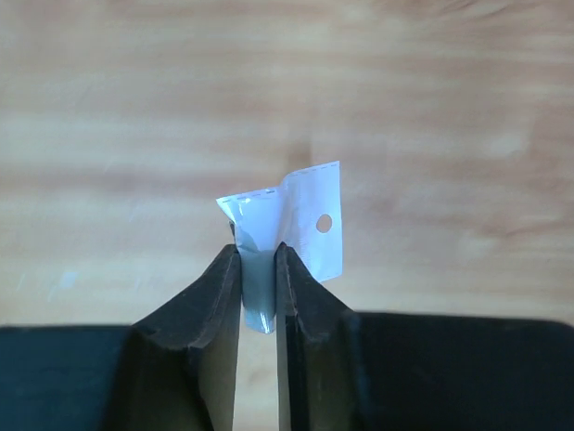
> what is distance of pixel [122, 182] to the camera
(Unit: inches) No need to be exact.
8
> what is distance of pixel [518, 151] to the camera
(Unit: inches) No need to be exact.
8
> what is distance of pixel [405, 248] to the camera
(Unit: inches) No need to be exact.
8
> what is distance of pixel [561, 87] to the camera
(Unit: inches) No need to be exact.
8
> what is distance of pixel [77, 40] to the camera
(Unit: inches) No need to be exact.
7
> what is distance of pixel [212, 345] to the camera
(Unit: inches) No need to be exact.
3
